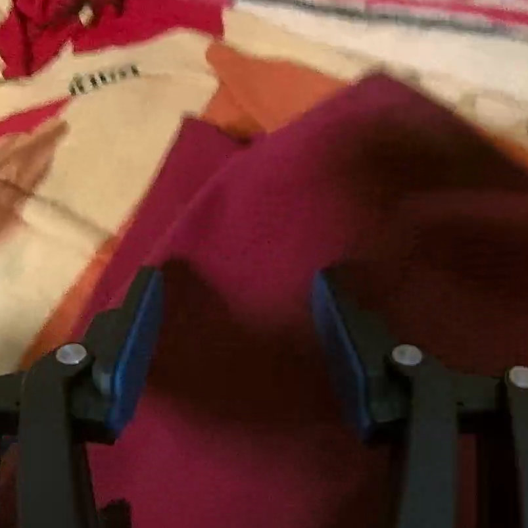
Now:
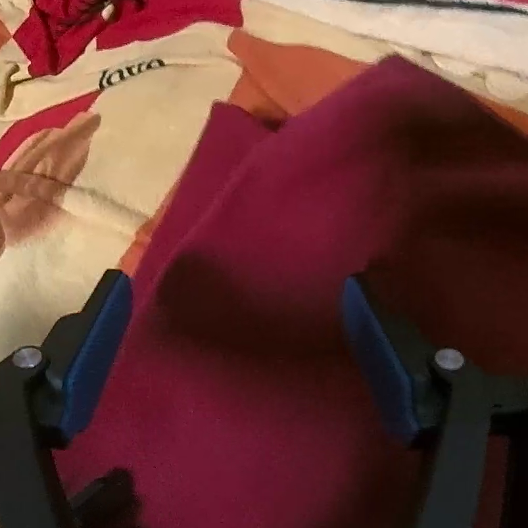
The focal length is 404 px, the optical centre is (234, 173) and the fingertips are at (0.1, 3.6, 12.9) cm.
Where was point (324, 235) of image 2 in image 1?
[296, 257]
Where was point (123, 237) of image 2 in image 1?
[82, 253]
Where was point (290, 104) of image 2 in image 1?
[266, 121]
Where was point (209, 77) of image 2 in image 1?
[183, 89]
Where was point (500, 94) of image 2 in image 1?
[489, 119]
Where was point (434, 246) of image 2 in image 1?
[414, 271]
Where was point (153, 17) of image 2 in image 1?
[132, 24]
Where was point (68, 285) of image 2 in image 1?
[23, 300]
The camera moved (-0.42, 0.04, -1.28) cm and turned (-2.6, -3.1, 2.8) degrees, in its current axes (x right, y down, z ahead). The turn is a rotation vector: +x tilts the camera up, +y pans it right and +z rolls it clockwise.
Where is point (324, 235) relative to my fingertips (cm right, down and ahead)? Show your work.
Match in image 1: (296, 257)
Lens distortion: small
Without the rotation = (296, 257) rotated by (2.6, 3.1, -2.8) degrees = (322, 235)
Parallax in x = 322 − 324 = -2 px, too small to triangulate
Depth ≈ 13.4 cm
Right of the camera = (x − centre x) × depth / focal length = (324 − 234) × 13.4 / 404 = 3.0 cm
Down from the camera = (y − centre y) × depth / focal length = (235 − 173) × 13.4 / 404 = 2.1 cm
Offset = (right, down, depth) − fingertips = (3.0, 2.1, 13.4) − (0.1, 3.6, 12.9) = (2.9, -1.5, 0.5) cm
If I closed now, would that point be between the fingertips? maybe
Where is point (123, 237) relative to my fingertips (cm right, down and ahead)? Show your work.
Match in image 1: (82, 253)
Lens distortion: too large to triangulate
Depth ≈ 19.2 cm
Right of the camera ≈ -5.5 cm
Down from the camera ≈ 3.1 cm
Offset = (right, down, depth) − fingertips = (-5.5, 3.1, 19.2) − (0.1, 3.6, 12.9) = (-5.6, -0.5, 6.3) cm
If I closed now, would that point be between the fingertips? no
